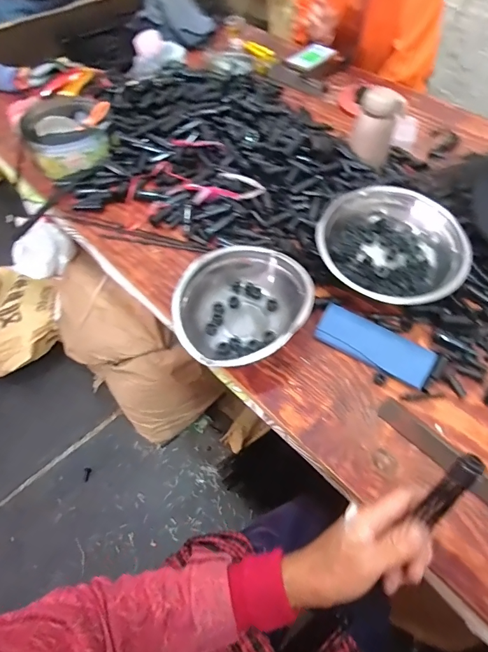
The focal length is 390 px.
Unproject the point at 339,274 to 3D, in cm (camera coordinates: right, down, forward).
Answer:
(14.2, -7.7, 58.4)

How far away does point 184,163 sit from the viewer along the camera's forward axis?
2.640 ft

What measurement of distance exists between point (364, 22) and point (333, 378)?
44.12 inches

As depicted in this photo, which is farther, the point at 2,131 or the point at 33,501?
the point at 33,501

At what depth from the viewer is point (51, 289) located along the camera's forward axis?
1371mm

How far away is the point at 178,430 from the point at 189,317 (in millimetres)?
764

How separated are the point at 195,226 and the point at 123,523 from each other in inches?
34.92

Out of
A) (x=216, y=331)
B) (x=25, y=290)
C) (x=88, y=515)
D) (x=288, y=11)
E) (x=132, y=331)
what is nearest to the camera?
(x=216, y=331)

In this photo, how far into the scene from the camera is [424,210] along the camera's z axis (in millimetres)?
595

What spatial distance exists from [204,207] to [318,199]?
21.9 cm

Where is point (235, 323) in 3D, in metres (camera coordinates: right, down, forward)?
(-0.013, -0.003, 0.611)

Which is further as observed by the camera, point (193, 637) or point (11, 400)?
point (11, 400)

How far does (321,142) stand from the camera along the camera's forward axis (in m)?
0.807

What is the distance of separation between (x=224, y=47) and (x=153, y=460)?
132.6cm

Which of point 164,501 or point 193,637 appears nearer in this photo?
point 193,637

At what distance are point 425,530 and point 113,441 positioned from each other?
110.6 centimetres

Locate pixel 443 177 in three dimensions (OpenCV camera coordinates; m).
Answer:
(0.406, -0.301, 0.793)

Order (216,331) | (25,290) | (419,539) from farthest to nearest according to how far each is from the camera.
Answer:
(25,290) > (216,331) > (419,539)

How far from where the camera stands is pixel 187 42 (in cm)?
118.4

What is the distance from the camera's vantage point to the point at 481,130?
935 mm

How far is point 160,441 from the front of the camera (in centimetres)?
126.0

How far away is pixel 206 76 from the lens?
3.169 feet

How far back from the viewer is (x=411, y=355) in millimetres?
542
